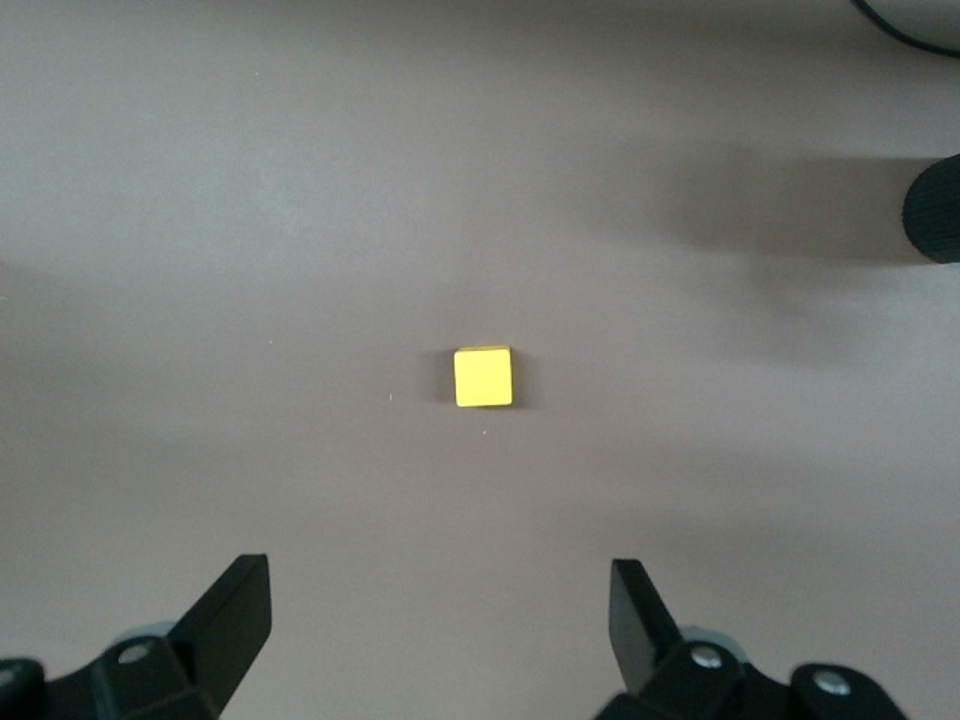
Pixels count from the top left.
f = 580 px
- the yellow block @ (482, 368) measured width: 49mm.
